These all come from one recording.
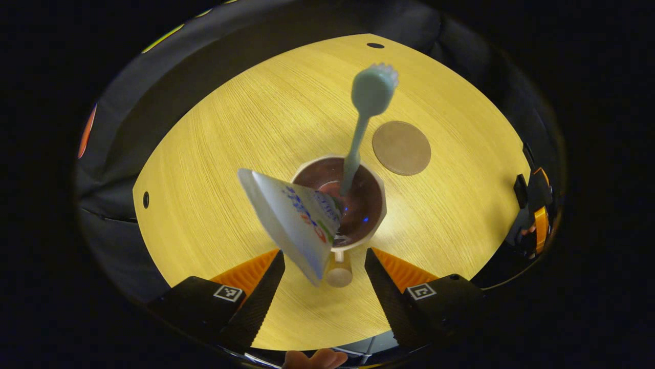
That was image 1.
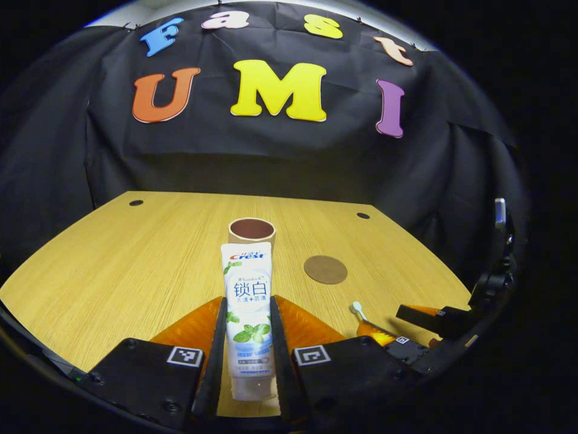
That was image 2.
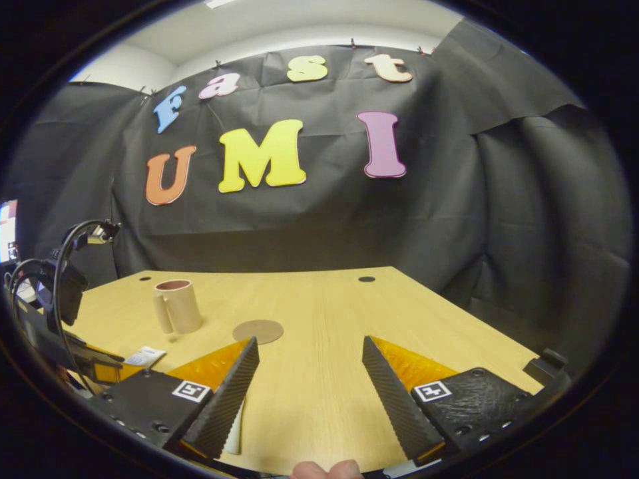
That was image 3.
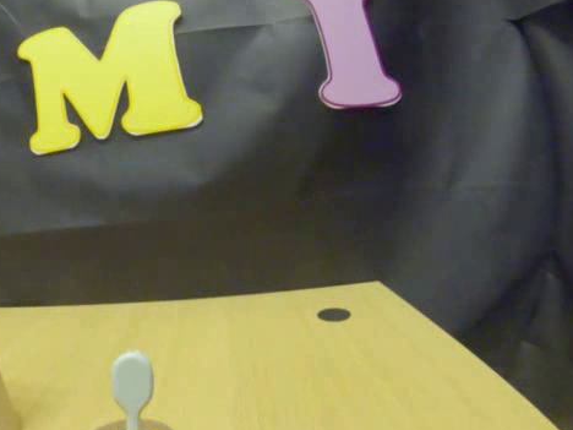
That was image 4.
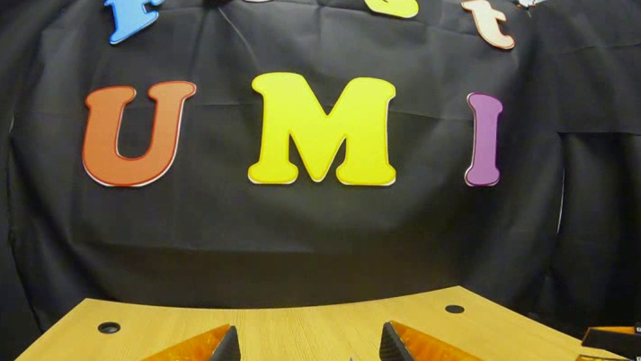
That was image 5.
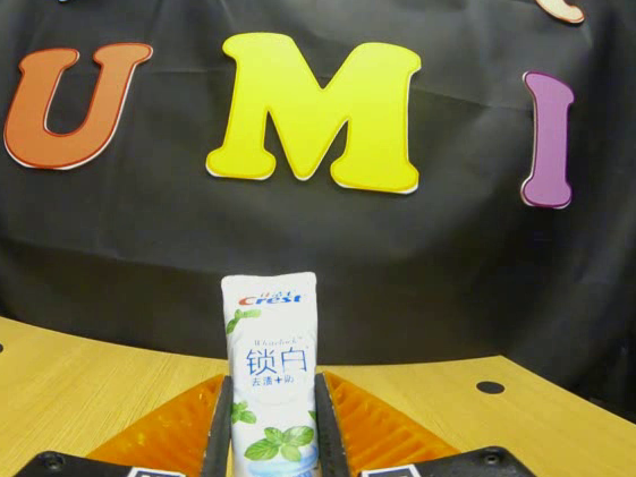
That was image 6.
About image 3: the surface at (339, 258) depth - 75 cm.
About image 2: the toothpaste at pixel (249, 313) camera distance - 11 cm.
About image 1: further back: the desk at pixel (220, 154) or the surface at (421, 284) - The desk at pixel (220, 154).
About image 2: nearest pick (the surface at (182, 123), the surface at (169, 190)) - The surface at (182, 123).
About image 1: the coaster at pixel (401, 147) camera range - 26 cm.
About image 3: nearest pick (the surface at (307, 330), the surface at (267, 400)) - The surface at (267, 400).
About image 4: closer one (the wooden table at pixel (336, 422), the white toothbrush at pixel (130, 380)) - The white toothbrush.
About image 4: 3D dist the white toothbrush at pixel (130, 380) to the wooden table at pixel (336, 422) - 27 cm.
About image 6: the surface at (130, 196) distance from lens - 50 cm.
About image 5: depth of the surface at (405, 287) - 71 cm.
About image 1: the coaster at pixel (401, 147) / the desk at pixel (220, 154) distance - 36 cm.
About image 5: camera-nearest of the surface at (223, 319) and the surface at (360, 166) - The surface at (223, 319).
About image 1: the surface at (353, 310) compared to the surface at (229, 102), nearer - The surface at (353, 310).
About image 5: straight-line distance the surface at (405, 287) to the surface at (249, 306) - 42 cm.
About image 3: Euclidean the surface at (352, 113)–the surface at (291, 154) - 32 cm.
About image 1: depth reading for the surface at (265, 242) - 26 cm.
